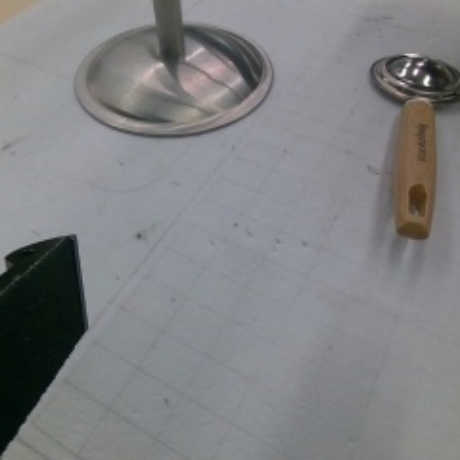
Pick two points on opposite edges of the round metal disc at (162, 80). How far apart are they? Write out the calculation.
Real size: about 14.4 cm
Edges: (75, 80), (271, 80)
Size in pixels = 271 - 75 = 196 px
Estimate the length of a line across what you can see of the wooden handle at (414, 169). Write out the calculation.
Real size: about 2.2 cm
Edges: (395, 169), (436, 169)
Size in pixels = 436 - 395 = 41 px
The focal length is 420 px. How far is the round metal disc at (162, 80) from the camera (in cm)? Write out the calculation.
Distance from the camera = focal length * real size / size in pixels = 420 * 14.4 / 196 = 30.9 cm
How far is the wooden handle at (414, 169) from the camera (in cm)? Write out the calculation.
Distance from the camera = focal length * real size / size in pixels = 420 * 2.2 / 41 = 22.5 cm
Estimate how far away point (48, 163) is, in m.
0.260
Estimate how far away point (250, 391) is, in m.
0.180
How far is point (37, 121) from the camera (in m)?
0.283
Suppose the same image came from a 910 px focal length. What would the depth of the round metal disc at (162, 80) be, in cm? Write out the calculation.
Distance from the camera = focal length * real size / size in pixels = 910 * 14.4 / 196 = 66.9 cm
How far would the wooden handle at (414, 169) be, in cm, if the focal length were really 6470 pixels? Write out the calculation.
Distance from the camera = focal length * real size / size in pixels = 6470 * 2.2 / 41 = 347.2 cm
